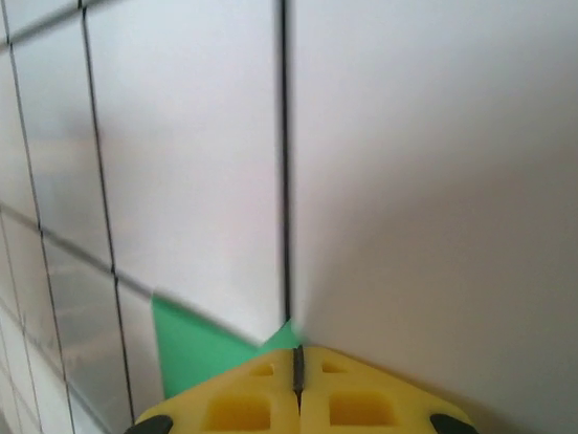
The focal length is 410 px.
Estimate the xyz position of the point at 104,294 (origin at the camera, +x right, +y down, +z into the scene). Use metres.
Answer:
(-0.081, 0.034, 0.182)

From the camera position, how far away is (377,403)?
0.070 metres

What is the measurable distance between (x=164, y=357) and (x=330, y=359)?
0.287 feet

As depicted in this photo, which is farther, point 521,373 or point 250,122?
point 250,122

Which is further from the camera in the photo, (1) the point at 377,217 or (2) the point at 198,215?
(2) the point at 198,215

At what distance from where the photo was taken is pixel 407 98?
2.63 inches

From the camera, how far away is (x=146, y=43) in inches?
4.70

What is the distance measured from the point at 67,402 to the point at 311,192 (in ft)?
0.878

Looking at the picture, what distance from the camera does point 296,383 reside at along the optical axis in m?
0.073

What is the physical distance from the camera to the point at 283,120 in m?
0.087

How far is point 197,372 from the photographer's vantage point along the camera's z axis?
13.3 cm

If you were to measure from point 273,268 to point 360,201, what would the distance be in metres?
0.031

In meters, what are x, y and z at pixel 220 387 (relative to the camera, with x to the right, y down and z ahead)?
(-0.012, 0.030, 0.072)

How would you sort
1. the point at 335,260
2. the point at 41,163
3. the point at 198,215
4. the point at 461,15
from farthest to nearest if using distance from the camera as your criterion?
1. the point at 41,163
2. the point at 198,215
3. the point at 335,260
4. the point at 461,15

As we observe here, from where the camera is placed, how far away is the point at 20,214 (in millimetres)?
262

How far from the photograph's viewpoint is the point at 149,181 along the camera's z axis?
13.3 cm

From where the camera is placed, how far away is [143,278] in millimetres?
149

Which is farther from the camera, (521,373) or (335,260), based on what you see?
(335,260)

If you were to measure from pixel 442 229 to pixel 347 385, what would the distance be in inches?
1.24

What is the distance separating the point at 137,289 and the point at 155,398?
0.046 m

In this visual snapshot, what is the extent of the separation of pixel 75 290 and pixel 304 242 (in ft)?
0.548

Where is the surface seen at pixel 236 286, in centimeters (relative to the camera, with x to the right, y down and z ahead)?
(-1.4, 1.9, 11.0)

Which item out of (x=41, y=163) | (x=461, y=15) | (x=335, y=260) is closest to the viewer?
(x=461, y=15)
